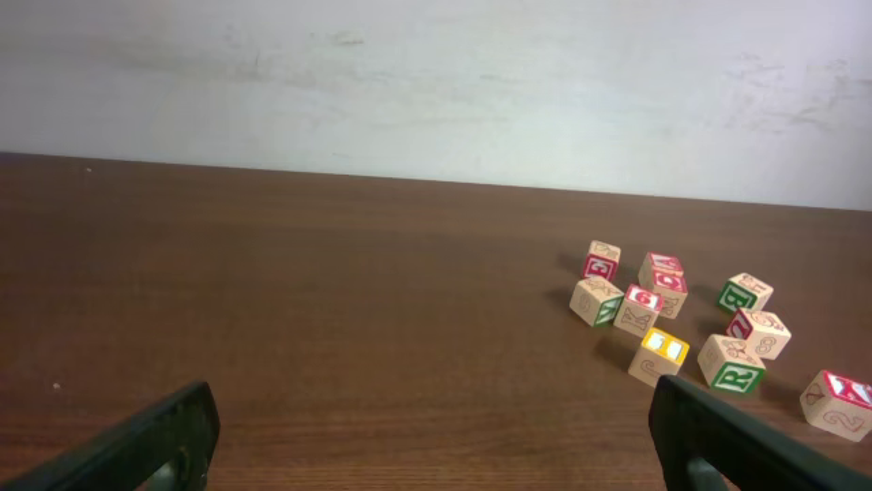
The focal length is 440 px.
To be in line with the yellow cube, the fingertips should slide 0.17 meters to the right.
Along where the gripper points, the separation between its tips and the yellow cube is 0.19 meters.
With respect to the fingers, the red-topped block is located on the right.
